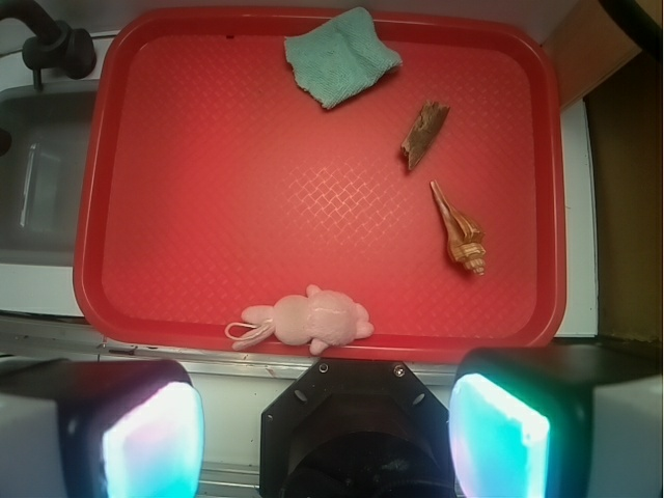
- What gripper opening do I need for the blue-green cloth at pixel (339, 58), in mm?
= 81
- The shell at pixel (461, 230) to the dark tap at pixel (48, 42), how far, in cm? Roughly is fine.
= 42
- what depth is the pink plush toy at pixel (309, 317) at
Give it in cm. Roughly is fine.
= 25
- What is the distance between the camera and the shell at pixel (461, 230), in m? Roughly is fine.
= 0.27
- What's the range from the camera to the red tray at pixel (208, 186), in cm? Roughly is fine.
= 30
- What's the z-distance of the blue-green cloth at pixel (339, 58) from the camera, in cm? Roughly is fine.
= 29
